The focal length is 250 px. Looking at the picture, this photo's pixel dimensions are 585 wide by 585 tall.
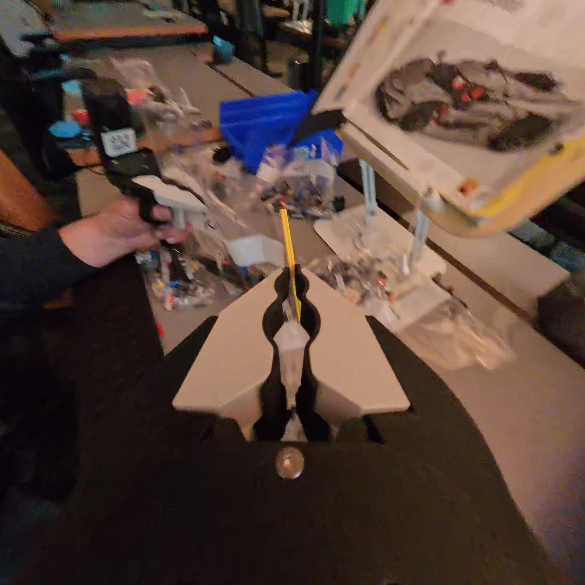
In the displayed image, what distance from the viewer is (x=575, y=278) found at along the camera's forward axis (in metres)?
0.342

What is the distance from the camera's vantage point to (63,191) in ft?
5.948

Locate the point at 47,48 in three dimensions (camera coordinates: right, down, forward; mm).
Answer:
(-1127, -1123, 1130)

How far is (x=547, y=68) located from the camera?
227 mm

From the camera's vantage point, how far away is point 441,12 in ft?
0.962

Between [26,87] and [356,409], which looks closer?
[356,409]

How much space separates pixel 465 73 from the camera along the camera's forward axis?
0.888 ft

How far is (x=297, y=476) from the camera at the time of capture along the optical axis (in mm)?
48

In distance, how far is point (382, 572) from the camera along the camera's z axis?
3.7 cm

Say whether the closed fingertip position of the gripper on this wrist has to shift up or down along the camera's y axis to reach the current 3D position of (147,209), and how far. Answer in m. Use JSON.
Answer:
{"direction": "up", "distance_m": 0.094}

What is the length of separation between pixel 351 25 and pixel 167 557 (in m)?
3.045

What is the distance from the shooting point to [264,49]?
3.322m

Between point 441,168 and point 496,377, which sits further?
point 496,377

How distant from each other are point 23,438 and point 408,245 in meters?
0.668

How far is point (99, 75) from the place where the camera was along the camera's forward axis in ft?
3.287

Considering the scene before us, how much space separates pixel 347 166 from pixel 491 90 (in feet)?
1.366

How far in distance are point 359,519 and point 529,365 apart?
0.433 m

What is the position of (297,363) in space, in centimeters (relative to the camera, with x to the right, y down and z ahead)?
(0.6, 9.6, 33.2)

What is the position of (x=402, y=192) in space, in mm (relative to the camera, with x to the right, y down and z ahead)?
(139, -126, 309)

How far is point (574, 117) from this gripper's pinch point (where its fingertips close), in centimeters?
27.5

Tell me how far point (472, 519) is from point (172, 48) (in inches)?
76.42

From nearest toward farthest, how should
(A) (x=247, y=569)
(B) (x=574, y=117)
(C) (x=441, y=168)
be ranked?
(A) (x=247, y=569)
(B) (x=574, y=117)
(C) (x=441, y=168)

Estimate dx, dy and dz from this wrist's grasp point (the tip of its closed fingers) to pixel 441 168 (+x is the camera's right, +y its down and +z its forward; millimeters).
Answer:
(166, -123, 121)

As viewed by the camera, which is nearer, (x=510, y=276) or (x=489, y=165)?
(x=489, y=165)

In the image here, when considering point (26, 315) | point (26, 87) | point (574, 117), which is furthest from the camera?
point (26, 87)

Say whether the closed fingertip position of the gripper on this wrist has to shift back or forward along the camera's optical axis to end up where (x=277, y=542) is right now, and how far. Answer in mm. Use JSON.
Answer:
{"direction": "back", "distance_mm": 113}
